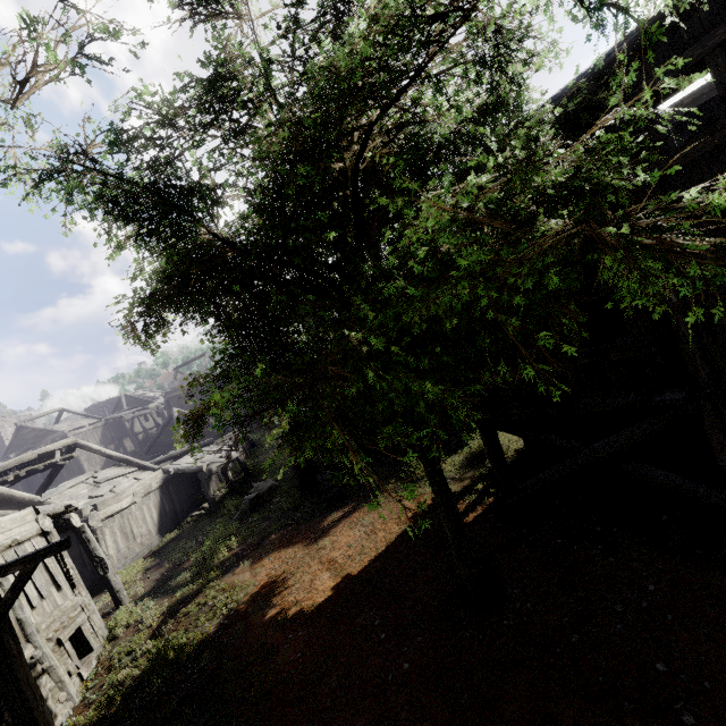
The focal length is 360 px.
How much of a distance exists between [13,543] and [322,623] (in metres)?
8.47

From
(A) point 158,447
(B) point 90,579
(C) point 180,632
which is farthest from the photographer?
(A) point 158,447

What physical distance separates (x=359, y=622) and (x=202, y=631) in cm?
502

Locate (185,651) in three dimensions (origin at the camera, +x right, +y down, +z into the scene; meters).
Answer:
(-4.61, 7.50, 9.43)

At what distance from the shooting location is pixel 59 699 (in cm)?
884

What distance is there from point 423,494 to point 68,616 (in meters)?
11.3

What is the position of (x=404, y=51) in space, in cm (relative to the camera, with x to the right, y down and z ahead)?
(33, -247, 288)

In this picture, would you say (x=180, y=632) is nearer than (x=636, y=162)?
No

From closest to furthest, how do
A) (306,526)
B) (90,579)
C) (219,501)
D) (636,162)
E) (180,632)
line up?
1. (636,162)
2. (180,632)
3. (306,526)
4. (90,579)
5. (219,501)

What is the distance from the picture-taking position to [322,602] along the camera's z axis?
9.59 metres

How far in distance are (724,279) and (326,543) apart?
12.8 meters

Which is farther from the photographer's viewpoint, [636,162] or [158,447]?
[158,447]

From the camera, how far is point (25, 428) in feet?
127

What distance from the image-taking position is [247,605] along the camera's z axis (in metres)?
10.7

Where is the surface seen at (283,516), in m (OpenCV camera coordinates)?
(-3.51, 6.74, 15.91)

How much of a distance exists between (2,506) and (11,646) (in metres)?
14.3

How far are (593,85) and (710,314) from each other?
4.30 m

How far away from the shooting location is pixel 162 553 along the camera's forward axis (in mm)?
16859

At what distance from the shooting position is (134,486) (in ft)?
60.2

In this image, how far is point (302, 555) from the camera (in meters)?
12.3

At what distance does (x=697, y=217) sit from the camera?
5.66 metres

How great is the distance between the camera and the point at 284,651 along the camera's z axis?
8430 mm
